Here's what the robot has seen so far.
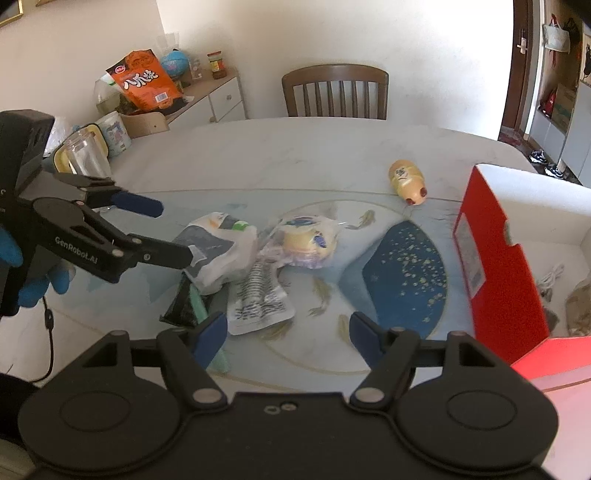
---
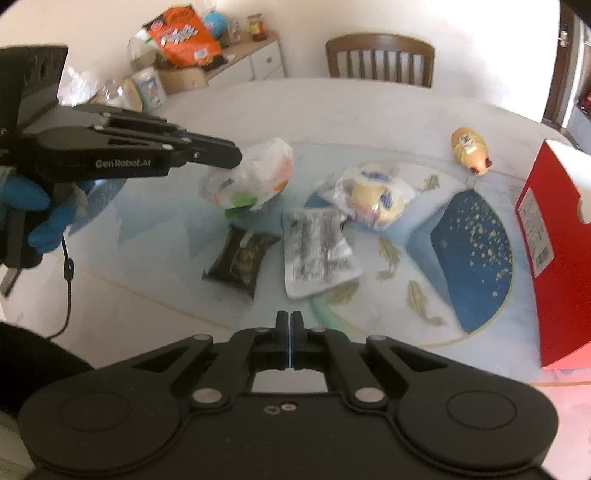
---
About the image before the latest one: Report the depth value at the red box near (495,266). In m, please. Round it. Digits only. 0.21
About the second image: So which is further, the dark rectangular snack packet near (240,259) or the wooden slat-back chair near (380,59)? wooden slat-back chair
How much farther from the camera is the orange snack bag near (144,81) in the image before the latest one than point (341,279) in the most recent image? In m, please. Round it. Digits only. 0.39
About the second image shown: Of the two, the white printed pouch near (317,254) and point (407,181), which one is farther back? point (407,181)
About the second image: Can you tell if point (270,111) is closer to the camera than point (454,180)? no
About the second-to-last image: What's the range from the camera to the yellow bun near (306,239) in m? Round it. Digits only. 0.30
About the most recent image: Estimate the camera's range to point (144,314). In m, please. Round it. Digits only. 0.26
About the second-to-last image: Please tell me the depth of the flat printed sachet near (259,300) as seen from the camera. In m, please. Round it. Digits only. 0.28
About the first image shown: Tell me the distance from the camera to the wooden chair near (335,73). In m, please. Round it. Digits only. 0.96
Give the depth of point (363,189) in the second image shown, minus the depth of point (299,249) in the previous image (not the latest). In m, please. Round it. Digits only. -0.04
